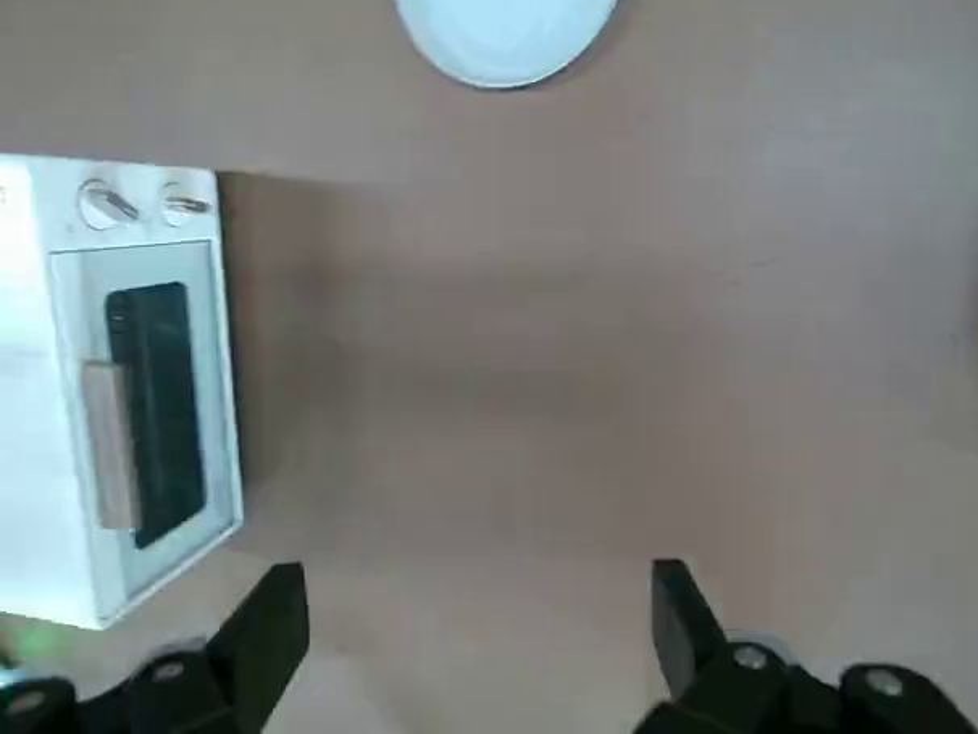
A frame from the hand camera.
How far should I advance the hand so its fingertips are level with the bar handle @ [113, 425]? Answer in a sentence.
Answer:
For the fingertips to be even with the bar handle @ [113, 425], the arm must advance 30.3 cm.
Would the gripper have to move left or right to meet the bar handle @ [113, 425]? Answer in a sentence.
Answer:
To grasp the bar handle @ [113, 425], the jaws have to slide left.
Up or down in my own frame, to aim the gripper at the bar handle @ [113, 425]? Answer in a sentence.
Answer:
In the gripper's own frame, the vertical direction toward the bar handle @ [113, 425] is down.
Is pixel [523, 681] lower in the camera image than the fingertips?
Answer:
Yes.
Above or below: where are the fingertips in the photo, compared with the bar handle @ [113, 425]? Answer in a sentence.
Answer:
In the photo, the fingertips are below the bar handle @ [113, 425].
